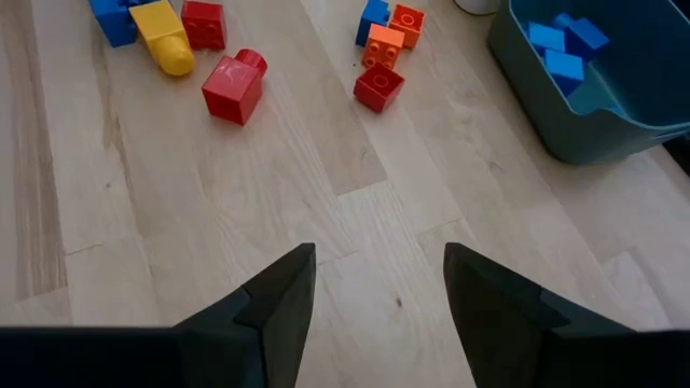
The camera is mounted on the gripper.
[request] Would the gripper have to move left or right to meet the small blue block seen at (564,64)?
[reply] Right!
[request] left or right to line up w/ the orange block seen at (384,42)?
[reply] Right!
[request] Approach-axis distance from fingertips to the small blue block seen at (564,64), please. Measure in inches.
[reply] The small blue block seen at (564,64): 10.2 inches.
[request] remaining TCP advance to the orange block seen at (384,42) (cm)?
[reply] The orange block seen at (384,42) is 24.8 centimeters ahead.
